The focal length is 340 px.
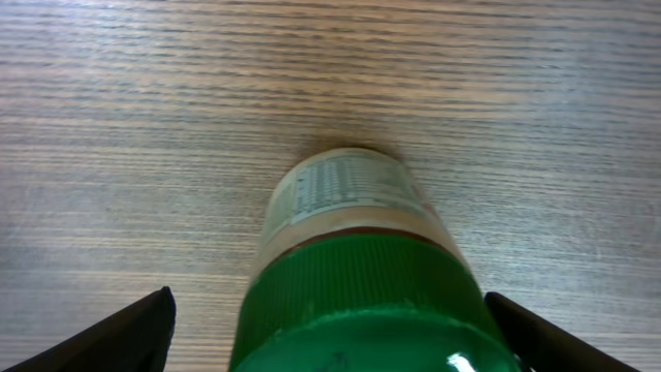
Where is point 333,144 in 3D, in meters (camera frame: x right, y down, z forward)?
(0.002, -0.016, 0.134)

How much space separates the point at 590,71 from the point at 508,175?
0.047 m

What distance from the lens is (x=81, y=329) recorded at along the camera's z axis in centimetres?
17.9

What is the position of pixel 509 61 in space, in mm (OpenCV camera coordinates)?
(66, -45, 121)

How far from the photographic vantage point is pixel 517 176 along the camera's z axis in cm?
14.2

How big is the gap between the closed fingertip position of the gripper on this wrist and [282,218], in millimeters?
29

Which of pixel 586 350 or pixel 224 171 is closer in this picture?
pixel 586 350

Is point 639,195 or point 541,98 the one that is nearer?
point 541,98

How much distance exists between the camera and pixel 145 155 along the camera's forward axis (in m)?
0.135

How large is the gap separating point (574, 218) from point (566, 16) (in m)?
0.088

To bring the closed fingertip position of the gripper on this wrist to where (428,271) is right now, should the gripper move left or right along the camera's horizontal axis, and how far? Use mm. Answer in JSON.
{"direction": "right", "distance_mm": 23}

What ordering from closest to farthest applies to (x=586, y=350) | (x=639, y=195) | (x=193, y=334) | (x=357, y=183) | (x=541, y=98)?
(x=586, y=350)
(x=357, y=183)
(x=541, y=98)
(x=639, y=195)
(x=193, y=334)

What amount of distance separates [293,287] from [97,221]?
12.1cm

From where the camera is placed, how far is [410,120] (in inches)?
5.12

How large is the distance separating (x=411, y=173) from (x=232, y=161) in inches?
2.90

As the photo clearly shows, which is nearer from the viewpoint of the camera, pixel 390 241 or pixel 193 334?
pixel 390 241

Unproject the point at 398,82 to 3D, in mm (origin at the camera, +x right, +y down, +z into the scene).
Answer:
(26, -38, 123)

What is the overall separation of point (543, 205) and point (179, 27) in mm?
164

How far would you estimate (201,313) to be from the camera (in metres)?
0.175

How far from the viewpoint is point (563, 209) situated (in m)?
0.150

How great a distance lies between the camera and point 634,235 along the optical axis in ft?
0.515

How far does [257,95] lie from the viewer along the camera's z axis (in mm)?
125

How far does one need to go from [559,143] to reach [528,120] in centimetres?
1.8

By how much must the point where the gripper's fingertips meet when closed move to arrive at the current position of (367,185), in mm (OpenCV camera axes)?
(13, -35, 9)

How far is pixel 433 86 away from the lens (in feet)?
0.408

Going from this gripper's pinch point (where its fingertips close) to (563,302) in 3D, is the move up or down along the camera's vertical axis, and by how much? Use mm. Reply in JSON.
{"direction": "down", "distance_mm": 27}

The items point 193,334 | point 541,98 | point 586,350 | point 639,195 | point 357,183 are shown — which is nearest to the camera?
point 586,350
